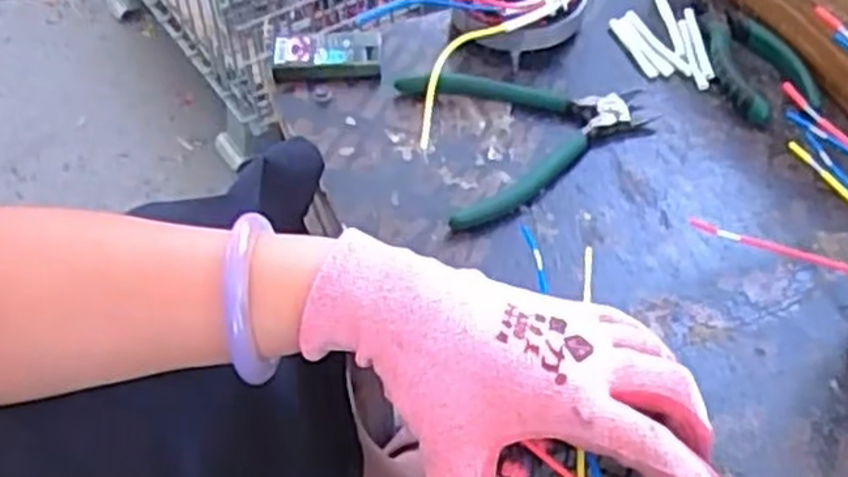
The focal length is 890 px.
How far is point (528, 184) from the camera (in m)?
0.515
